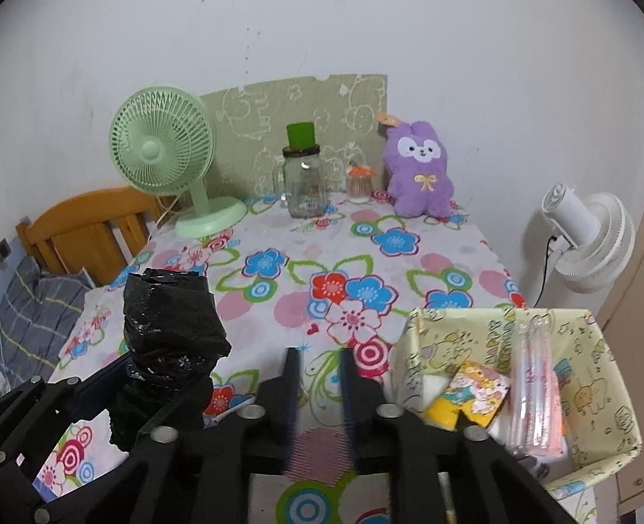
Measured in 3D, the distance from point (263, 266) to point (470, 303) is 12.1 in.
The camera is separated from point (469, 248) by 17.1 in.
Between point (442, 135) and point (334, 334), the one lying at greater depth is point (442, 135).
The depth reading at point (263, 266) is 17.1 in.
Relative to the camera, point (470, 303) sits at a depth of 13.0 in.
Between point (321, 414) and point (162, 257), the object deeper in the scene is point (162, 257).
